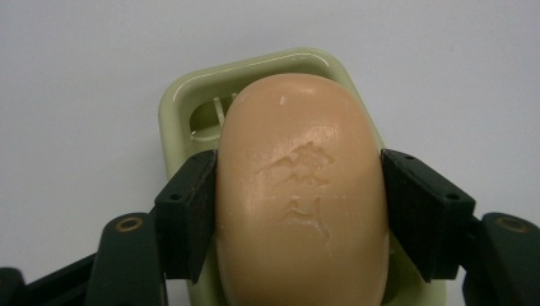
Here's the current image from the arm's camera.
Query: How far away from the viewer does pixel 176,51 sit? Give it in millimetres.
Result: 165 millimetres
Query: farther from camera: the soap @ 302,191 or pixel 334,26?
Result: pixel 334,26
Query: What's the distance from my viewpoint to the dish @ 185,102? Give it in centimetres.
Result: 12 centimetres
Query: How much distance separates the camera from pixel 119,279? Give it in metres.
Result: 0.05 metres
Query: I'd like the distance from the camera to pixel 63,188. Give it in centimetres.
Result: 13 centimetres
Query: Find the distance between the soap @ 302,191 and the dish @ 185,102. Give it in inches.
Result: 3 inches
